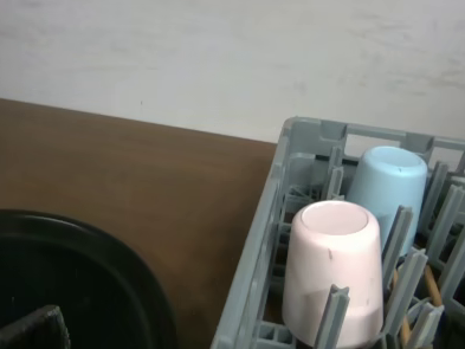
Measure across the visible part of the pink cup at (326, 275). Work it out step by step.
Actual size ~ 6.3 cm
Endpoints: (285, 275), (380, 275)
Apparent size = 380 - 285 = 95 px
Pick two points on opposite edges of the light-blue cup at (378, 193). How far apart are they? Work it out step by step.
Actual size ~ 6.1 cm
Endpoints: (351, 185), (420, 206)
Apparent size = sqrt((420 - 351)**2 + (206 - 185)**2) = 72 px
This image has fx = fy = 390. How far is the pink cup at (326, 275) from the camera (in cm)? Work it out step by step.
Depth = focal length * actual size / apparent size = 390 * 6.3 / 95 = 25.9 cm
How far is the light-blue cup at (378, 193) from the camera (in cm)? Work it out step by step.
Depth = focal length * actual size / apparent size = 390 * 6.1 / 72 = 33.0 cm
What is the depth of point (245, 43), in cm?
57.4
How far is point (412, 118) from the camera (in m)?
0.575
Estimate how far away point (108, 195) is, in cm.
46.0
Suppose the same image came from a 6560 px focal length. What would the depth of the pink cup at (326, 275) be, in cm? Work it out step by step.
Depth = focal length * actual size / apparent size = 6560 * 6.3 / 95 = 435.0 cm
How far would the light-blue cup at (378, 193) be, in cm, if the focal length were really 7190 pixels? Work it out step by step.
Depth = focal length * actual size / apparent size = 7190 * 6.1 / 72 = 609.2 cm
